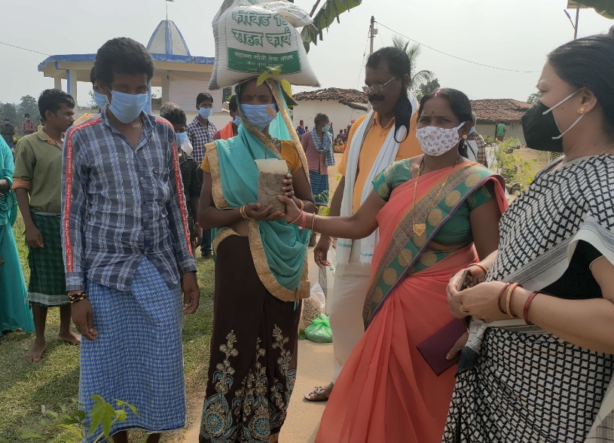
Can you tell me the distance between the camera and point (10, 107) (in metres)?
70.8

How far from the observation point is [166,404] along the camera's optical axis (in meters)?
2.49

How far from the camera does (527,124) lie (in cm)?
174

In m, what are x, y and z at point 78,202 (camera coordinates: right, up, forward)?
(-1.07, 0.09, 2.40)

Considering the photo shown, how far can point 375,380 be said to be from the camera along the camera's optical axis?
2.37 m

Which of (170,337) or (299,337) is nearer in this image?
(170,337)

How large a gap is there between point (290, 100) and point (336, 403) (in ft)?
5.38

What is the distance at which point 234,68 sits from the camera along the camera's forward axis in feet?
8.85

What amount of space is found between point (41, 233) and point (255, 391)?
2.45m

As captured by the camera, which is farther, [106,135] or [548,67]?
[106,135]

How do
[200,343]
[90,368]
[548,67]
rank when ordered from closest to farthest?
[548,67], [90,368], [200,343]

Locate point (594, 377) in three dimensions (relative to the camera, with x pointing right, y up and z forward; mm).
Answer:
(814, -445, 1552)

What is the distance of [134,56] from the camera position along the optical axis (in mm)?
2425

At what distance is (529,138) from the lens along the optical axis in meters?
1.76

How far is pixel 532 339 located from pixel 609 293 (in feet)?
1.04

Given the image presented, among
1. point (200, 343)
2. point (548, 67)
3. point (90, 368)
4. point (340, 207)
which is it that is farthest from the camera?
point (200, 343)

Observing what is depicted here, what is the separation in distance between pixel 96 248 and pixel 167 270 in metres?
0.36

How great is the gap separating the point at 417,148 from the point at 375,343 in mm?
1339

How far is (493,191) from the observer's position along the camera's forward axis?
2.36 metres

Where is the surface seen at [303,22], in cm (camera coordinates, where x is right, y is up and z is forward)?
(-2, 105, 282)

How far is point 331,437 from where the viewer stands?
250cm

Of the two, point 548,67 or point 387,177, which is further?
point 387,177

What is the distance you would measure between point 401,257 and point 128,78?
1523 mm
